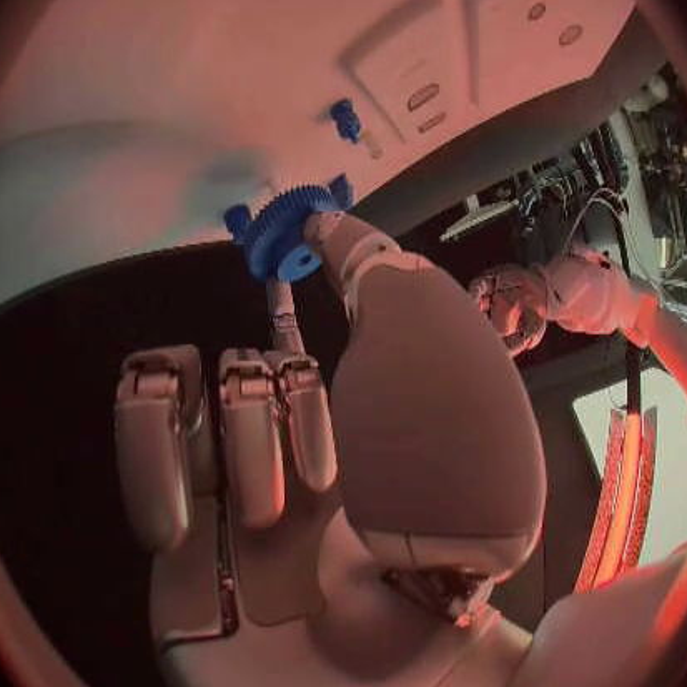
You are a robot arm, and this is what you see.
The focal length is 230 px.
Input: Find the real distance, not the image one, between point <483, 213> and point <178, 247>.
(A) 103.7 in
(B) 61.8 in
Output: (B)
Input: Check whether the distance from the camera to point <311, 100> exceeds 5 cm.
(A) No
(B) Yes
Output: (B)
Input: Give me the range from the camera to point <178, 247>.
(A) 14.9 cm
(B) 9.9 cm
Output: (A)
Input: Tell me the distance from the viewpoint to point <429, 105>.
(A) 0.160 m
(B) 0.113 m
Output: (B)
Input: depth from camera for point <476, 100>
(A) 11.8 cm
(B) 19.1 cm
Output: (A)
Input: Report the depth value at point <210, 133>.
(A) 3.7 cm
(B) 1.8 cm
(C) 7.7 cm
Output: (C)
